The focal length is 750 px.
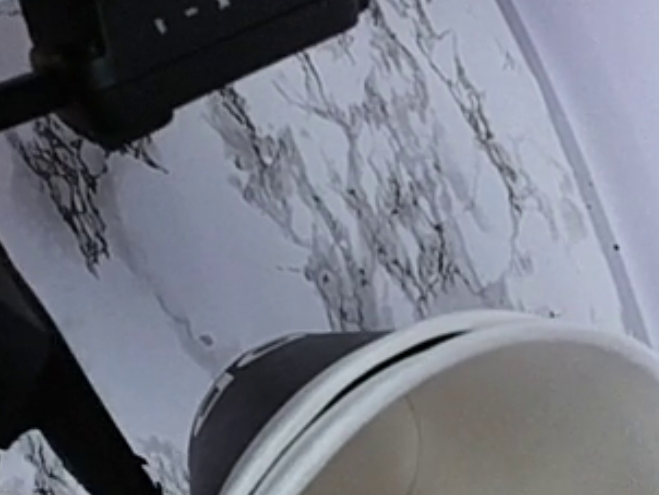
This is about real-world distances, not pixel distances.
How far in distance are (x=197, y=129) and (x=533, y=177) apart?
0.725 ft

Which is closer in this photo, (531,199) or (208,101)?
(208,101)

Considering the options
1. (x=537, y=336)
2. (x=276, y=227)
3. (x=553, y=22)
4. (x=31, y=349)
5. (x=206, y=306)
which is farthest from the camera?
(x=553, y=22)

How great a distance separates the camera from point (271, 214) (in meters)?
0.35

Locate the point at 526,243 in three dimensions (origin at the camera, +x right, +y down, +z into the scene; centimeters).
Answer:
(11.7, -0.2, 43.6)

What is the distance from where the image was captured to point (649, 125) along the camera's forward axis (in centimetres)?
46.8

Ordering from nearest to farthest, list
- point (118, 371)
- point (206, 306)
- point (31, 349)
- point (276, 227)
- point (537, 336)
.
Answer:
point (31, 349) < point (537, 336) < point (118, 371) < point (206, 306) < point (276, 227)

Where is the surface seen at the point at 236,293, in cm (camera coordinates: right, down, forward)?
(-4.1, 2.0, 32.8)

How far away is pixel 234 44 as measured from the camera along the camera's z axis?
10.7cm

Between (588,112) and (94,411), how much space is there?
46.4 cm

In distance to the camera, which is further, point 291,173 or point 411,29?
point 411,29

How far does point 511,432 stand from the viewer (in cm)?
14.4

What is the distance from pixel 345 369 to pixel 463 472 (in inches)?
2.73

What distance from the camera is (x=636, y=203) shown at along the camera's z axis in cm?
48.9

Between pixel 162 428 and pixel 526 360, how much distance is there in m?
0.20

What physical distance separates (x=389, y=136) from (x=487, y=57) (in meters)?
0.11

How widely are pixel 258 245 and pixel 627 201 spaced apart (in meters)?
0.29

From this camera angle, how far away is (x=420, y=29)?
443 mm

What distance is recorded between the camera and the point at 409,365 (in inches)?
3.95

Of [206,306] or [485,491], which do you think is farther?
[206,306]

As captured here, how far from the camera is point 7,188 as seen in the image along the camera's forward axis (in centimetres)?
28.6

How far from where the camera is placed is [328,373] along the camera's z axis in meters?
0.10

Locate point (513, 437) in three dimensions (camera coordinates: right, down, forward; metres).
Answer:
(0.037, 0.037, 0.145)
